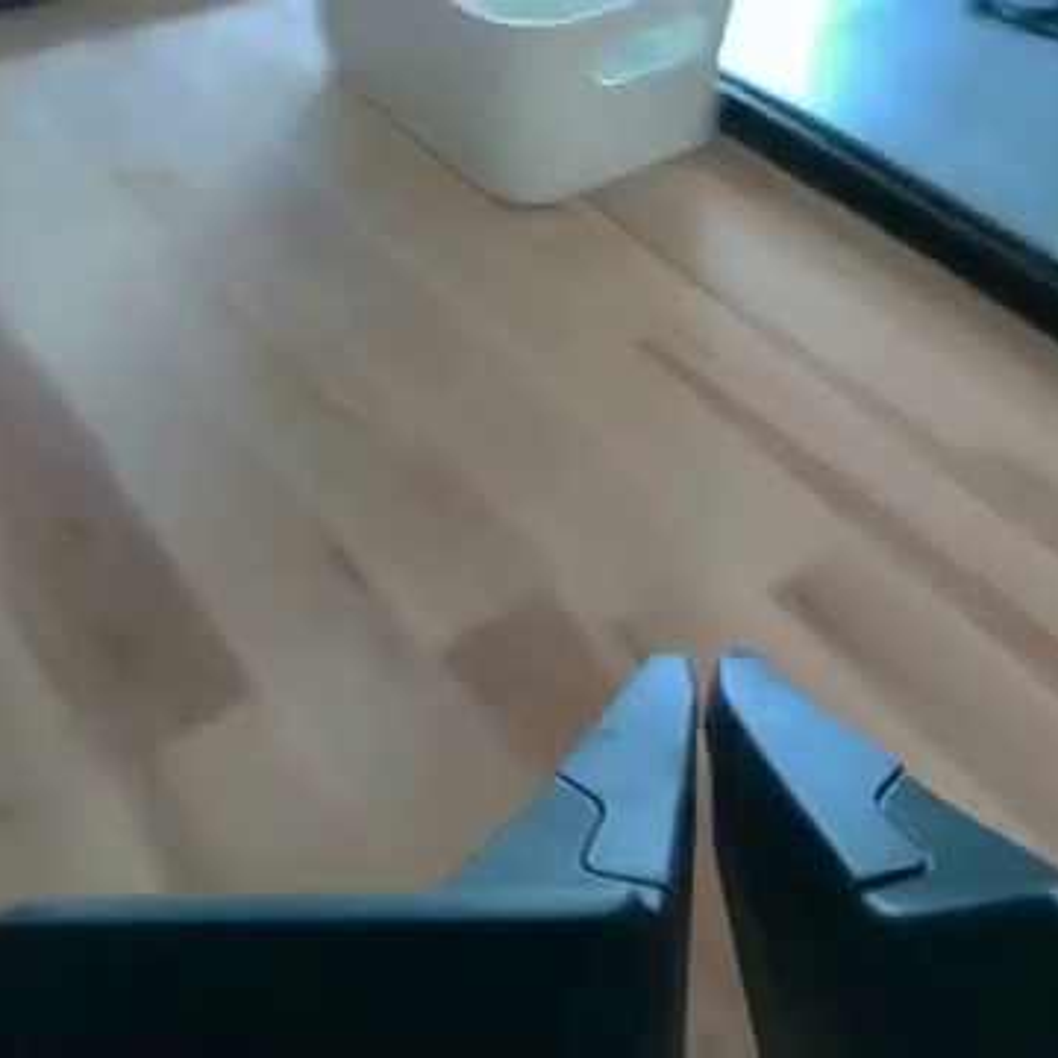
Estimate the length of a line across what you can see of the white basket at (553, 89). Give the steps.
Physical span ≈ 16.0 cm
Edge pixels: (374, 101), (715, 101)
Span in the image = 715 - 374 = 341 px
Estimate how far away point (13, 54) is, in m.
0.467
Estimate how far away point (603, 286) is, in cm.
38.2
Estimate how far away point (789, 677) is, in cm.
27.4
